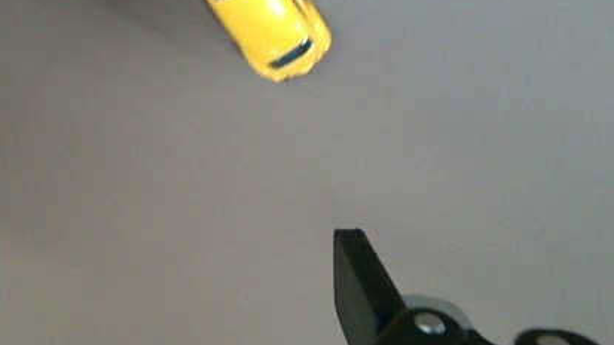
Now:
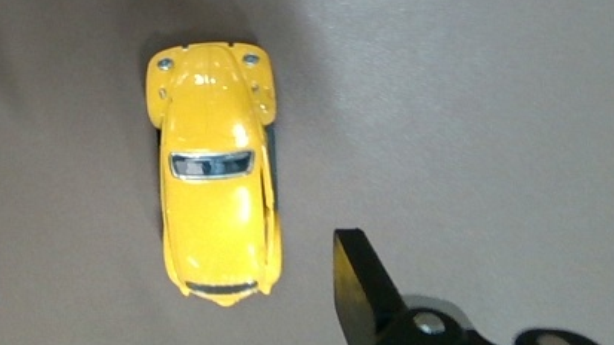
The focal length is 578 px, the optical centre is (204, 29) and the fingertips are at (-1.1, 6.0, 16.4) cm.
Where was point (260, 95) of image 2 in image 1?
out of view
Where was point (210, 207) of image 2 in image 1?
[251, 7]
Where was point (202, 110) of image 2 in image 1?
out of view
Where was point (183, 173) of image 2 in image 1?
out of view
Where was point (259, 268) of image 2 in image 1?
[309, 32]
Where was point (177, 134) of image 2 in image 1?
out of view
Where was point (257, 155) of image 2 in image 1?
out of view
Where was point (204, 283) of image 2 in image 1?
[279, 56]
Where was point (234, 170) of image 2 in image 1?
out of view
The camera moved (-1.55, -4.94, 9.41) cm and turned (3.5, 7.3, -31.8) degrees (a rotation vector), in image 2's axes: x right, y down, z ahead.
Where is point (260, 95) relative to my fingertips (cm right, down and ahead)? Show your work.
Match in image 1: out of view, so can't triangulate
Depth by eye: about 19.8 cm
Right of the camera = (x - centre x) * depth / focal length = (260 - 204) * 19.8 / 578 = 1.9 cm
Down from the camera = (y - centre y) * depth / focal length = (95 - 29) * 19.8 / 578 = 2.3 cm
Offset = (right, down, depth) - fingertips = (1.9, 2.3, 19.8) - (-1.1, 6.0, 16.4) = (3.0, -3.7, 3.4) cm
Is that point where the fingertips would close? no
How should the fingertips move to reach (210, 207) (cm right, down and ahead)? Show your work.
Match in image 1: (251, 7)
Lens distortion: small
Corrected for the turn = (251, 7) rotated by (-3.5, -7.3, 31.8) degrees = (176, 49)
Disparity in y = 49 - 207 = -158 px
Pixels from centre = 49 - 29 = 20 px
Depth = (focal length * move down - pixels from centre * move ahead) / disparity = (578 * (-4.94) - 20 * 9.41) / (-158) = (-2855.32 - 188.2) / (-158) = -3043.52 / (-158) = 19.3 cm
Right of the camera = (x - centre x) * depth / focal length = (210 - 204) * 19.3 / 578 = 0.2 cm
Down from the camera = (y - centre y) * depth / focal length = (207 - 29) * 19.3 / 578 = 5.9 cm
Offset = (right, down, depth) - fingertips = (0.2, 5.9, 19.3) - (-1.1, 6.0, 16.4) = (1.3, -0.1, 2.9) cm
Is that point where the fingertips would close? no
